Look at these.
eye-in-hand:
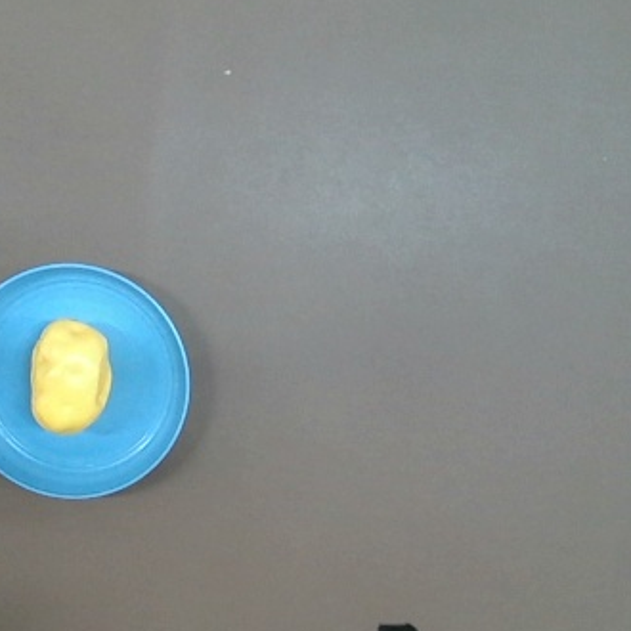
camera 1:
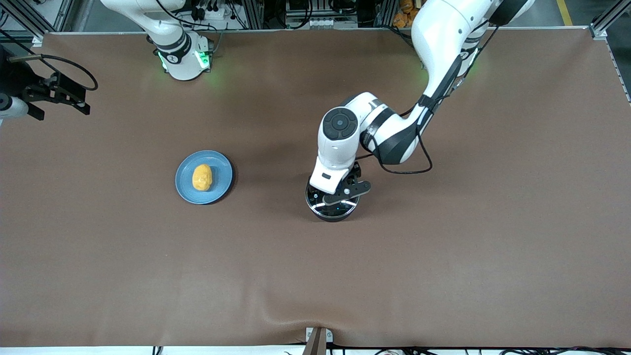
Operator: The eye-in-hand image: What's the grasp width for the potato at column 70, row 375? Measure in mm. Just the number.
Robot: 64
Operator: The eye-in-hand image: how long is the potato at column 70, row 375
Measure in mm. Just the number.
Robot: 92
